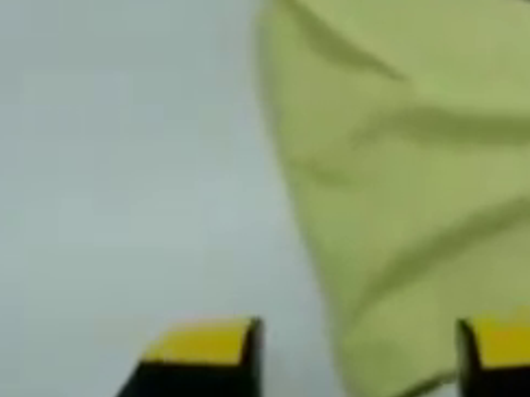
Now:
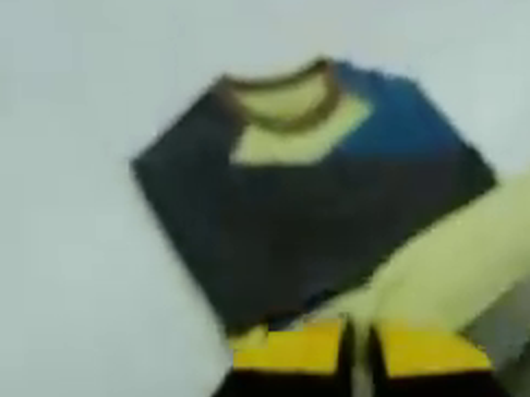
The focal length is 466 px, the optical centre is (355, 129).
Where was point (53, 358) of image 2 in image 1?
[34, 94]
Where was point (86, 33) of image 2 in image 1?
out of view
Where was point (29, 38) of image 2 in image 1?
out of view
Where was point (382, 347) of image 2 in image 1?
on the gripper
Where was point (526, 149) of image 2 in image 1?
out of view
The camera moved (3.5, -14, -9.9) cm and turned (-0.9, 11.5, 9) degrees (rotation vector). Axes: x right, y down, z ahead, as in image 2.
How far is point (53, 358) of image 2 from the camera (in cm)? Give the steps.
Same point in image 1: (34, 94)
Lens distortion: too large to triangulate
Depth by eye ~ 22.4 cm
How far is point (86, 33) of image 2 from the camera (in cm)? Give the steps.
Same point in image 1: out of view, so can't triangulate
Depth by eye ~ 39.2 cm
